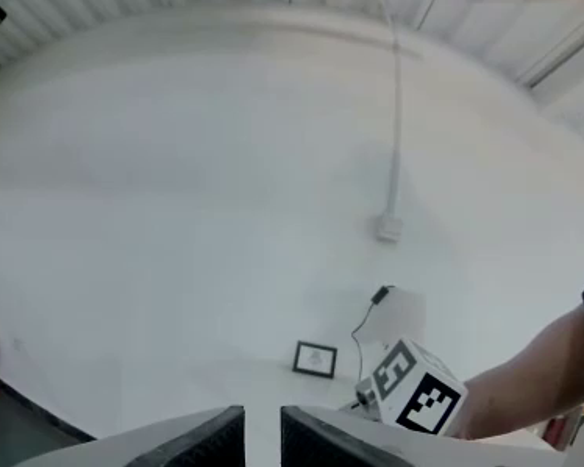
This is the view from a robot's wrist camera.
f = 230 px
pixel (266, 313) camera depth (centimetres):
81.8
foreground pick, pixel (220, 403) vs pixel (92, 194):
pixel (220, 403)
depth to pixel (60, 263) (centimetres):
80.8
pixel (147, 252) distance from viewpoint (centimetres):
84.1
